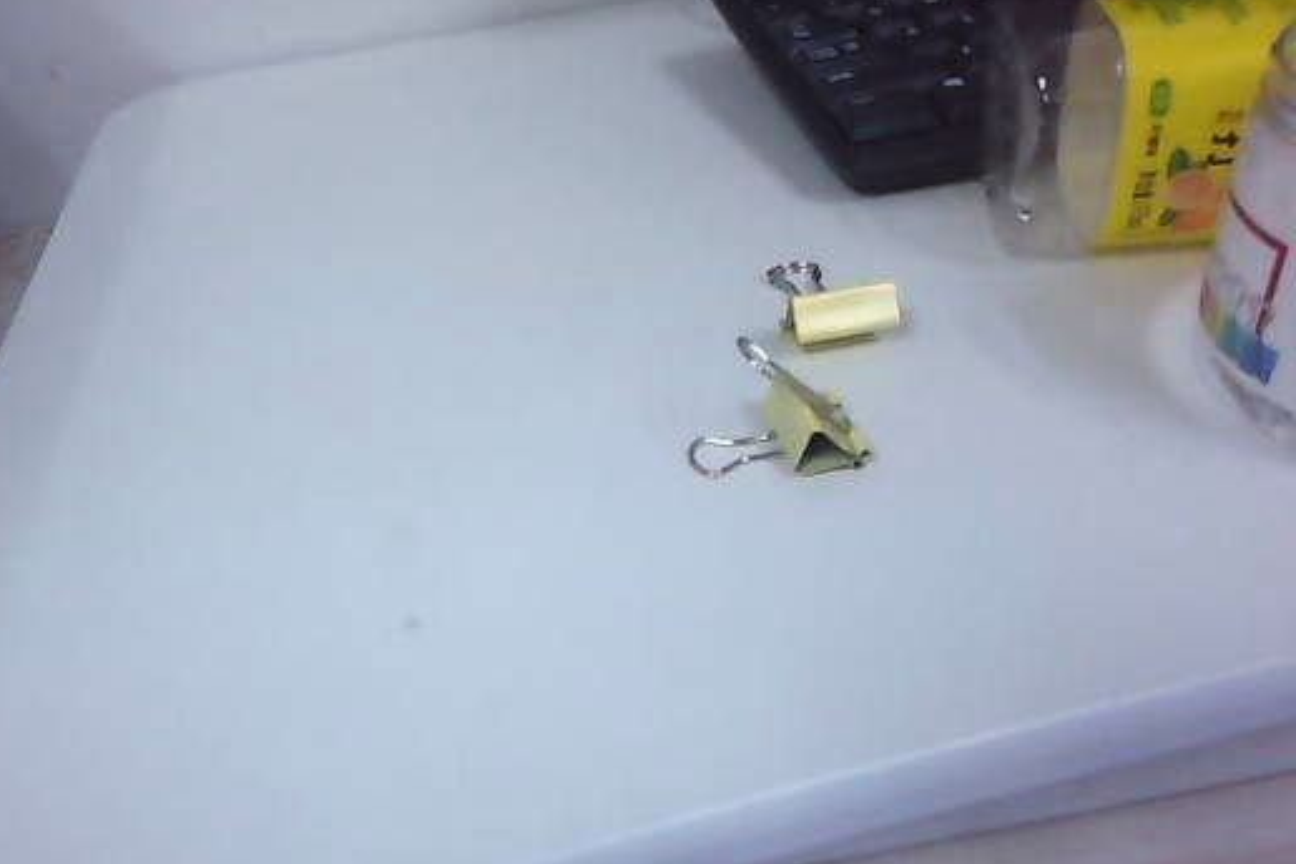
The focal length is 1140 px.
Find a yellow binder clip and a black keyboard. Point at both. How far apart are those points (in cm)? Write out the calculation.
Yellow binder clip: at (825, 317), depth ≈ 28.3 cm
Black keyboard: at (870, 36), depth ≈ 37.5 cm
Offset in the image plane ≈ 11.4 cm
Depth offset = 37.5 - 28.3 = 9.2 cm
Straight-line distance = √(offset in the image plane² + depth offset²) = √(11.4² + 9.2²) = 14.6 cm
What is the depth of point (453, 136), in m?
0.433
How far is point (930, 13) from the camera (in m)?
0.378
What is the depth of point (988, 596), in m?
0.217
